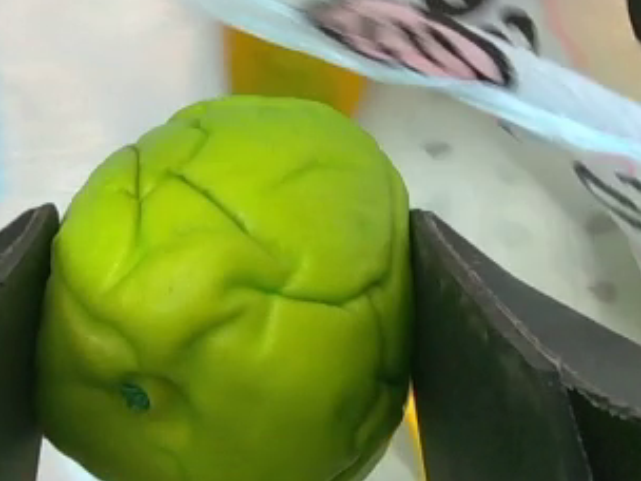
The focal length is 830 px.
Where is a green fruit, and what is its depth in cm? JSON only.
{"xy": [226, 359], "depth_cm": 10.9}
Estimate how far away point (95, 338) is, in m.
0.112
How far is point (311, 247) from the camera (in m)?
0.116
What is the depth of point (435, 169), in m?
0.324
